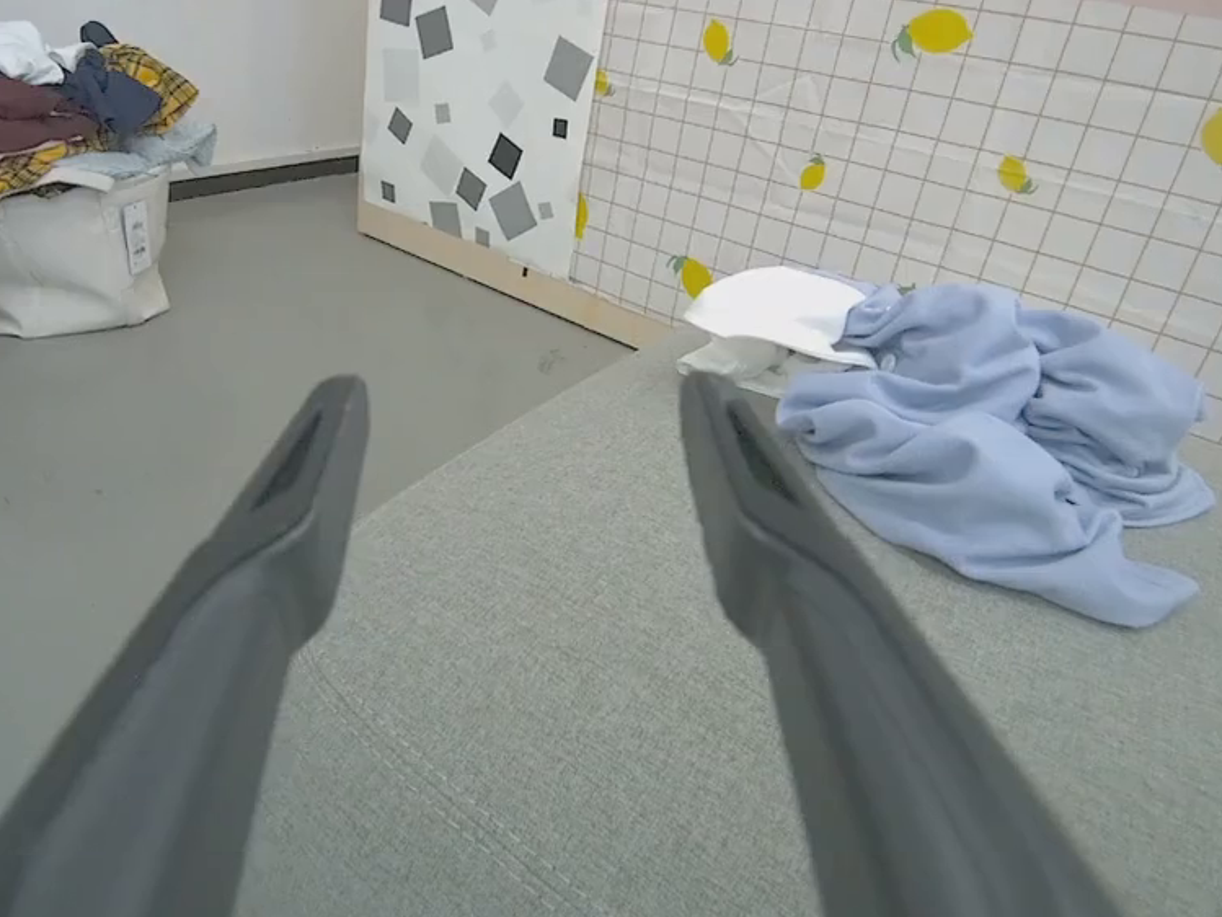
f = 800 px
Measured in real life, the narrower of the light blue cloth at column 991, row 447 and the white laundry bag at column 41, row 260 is the light blue cloth.
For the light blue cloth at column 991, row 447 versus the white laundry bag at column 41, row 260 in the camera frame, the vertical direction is down.
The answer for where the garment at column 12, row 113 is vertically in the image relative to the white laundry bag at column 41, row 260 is up.
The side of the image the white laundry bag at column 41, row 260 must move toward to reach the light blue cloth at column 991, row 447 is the right.
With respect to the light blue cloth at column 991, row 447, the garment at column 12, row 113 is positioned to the left in the frame.
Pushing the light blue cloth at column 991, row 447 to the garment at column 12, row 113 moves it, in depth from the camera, farther
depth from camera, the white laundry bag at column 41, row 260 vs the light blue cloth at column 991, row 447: farther
